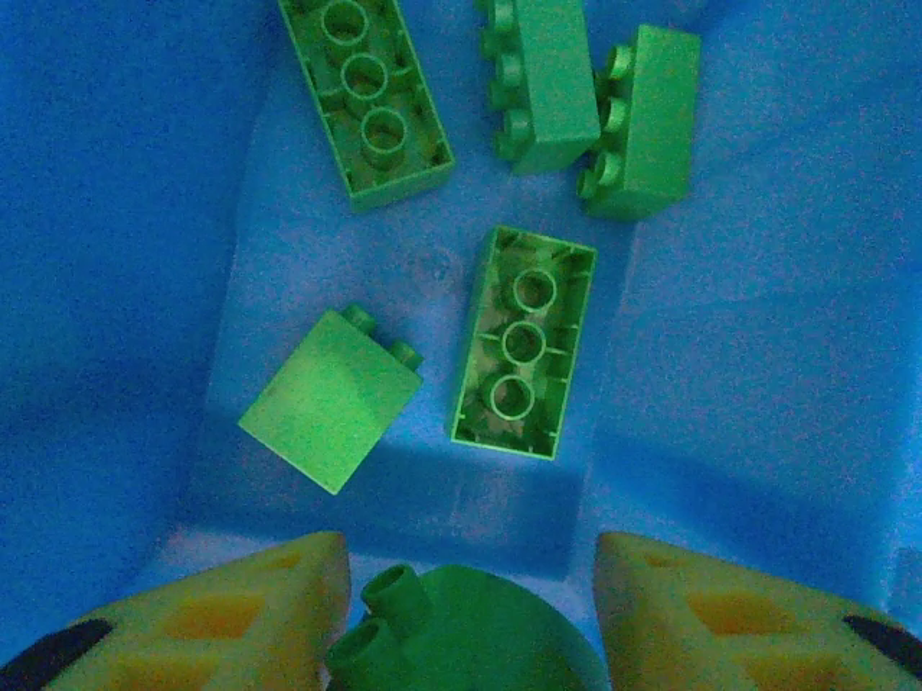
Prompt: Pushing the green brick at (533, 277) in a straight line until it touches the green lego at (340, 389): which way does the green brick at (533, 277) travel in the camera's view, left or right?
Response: left

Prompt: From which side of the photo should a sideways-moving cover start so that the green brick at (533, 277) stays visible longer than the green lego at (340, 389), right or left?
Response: left

